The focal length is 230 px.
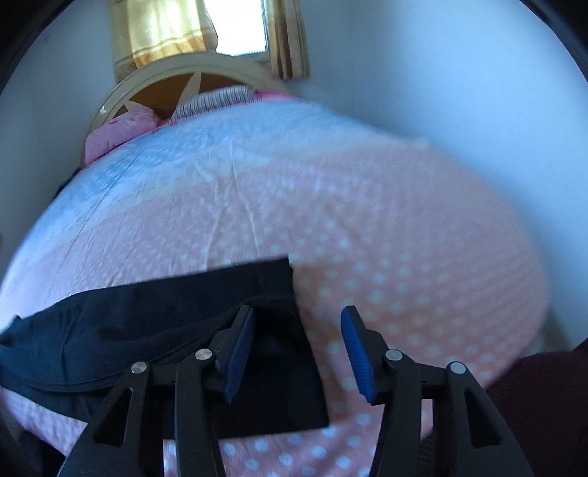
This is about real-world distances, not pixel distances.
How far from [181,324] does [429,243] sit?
26.2 cm

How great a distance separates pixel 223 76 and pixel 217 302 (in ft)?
5.944

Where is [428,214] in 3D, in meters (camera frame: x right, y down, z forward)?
(0.165, -0.048, 0.247)

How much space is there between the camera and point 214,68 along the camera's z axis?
1186 mm

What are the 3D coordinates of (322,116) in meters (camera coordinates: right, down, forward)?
(0.093, -0.508, 0.724)

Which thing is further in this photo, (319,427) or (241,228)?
(241,228)

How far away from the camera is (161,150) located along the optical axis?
2.097 feet

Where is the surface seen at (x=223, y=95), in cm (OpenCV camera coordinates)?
(-48.4, -104.0, 116.6)

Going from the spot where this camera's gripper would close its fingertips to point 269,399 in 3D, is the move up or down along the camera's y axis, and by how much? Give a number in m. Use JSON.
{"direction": "down", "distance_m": 0.068}

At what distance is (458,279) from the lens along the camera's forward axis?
0.600 ft

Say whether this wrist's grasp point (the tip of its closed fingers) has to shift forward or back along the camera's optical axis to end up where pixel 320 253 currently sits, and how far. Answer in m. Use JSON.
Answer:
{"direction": "forward", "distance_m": 0.091}

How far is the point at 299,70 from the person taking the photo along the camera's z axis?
52.85 inches

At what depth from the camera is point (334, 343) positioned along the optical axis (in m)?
0.160

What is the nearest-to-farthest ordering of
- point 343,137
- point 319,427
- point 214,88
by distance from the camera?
point 319,427 < point 343,137 < point 214,88

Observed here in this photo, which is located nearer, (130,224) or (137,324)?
(137,324)

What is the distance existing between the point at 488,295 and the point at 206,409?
0.835 ft

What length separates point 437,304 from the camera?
170 mm

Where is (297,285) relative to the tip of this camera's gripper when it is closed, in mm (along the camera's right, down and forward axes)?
(-1, -8, 68)

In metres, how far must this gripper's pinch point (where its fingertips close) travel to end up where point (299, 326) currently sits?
0.041

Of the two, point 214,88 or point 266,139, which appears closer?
point 266,139

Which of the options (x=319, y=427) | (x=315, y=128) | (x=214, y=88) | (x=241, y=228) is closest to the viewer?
(x=319, y=427)

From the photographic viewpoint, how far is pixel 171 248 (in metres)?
0.255

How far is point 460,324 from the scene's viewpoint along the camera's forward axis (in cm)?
15.5

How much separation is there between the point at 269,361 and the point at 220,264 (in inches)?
4.55

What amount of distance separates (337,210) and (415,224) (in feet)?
0.316

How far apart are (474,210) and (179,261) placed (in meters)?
0.398

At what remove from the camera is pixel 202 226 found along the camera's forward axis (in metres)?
0.281
